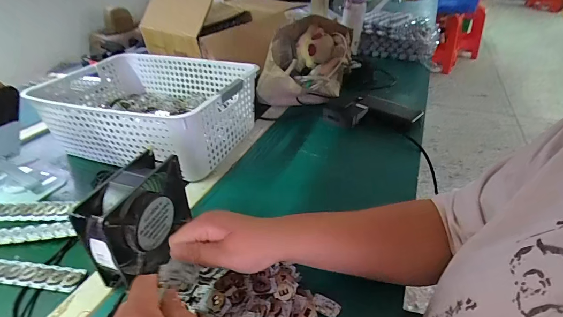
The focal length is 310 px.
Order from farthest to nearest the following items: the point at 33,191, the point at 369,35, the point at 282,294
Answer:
the point at 369,35 > the point at 33,191 > the point at 282,294

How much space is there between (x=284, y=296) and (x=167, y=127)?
0.917 ft

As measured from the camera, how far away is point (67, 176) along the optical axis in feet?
1.79

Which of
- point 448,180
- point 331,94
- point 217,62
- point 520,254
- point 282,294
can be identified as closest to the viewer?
point 520,254

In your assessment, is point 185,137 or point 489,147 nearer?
point 185,137

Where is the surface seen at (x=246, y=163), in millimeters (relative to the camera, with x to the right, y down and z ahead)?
(-64, 9, 561)

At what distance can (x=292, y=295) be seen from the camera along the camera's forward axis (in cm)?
32.0

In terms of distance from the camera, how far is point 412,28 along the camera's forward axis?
1094 millimetres

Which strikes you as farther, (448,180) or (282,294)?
(448,180)

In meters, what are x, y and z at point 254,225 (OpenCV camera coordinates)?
(-0.027, 0.067, 0.309)

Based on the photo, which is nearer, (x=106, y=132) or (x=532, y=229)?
(x=532, y=229)

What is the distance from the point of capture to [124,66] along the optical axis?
73.3 centimetres

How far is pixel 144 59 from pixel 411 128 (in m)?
0.62

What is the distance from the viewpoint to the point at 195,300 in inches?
12.19

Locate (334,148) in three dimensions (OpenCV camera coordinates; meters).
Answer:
(0.103, -0.019, 0.603)

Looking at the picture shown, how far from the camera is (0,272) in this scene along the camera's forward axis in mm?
374

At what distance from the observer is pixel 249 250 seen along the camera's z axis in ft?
0.96

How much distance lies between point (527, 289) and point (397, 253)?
0.432ft

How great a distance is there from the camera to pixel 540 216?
0.739 ft

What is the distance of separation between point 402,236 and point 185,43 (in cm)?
59.1

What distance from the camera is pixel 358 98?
729 millimetres

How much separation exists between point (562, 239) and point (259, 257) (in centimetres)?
22.8

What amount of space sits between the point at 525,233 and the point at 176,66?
682 mm
